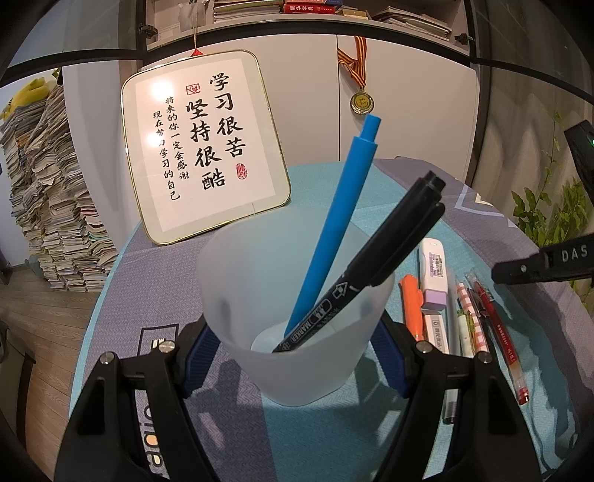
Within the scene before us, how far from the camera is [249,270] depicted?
124mm

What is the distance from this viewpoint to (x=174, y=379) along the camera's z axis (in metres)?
0.060

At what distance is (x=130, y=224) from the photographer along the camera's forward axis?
56.3 cm

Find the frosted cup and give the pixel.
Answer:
[293,296]

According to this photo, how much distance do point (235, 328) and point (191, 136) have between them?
23.2 cm

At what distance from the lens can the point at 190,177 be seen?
0.804 ft

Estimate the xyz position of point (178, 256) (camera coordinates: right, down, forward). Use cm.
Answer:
(-13.5, 1.6, 23.2)

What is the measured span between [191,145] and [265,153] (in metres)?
0.096

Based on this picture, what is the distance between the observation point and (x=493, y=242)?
0.718 feet

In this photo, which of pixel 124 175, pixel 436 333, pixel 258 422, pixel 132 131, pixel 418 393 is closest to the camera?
pixel 418 393

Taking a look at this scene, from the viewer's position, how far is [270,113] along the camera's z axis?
268 mm

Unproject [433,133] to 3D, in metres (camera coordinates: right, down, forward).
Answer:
(0.437, -0.353, 0.585)

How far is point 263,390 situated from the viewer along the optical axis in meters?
0.107

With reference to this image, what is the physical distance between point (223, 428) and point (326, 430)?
6.3 centimetres

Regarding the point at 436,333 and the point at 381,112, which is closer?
the point at 436,333

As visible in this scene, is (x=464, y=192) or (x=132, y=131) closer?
(x=132, y=131)

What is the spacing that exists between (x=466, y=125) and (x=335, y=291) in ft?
2.858

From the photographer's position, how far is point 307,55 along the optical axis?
1.393 ft
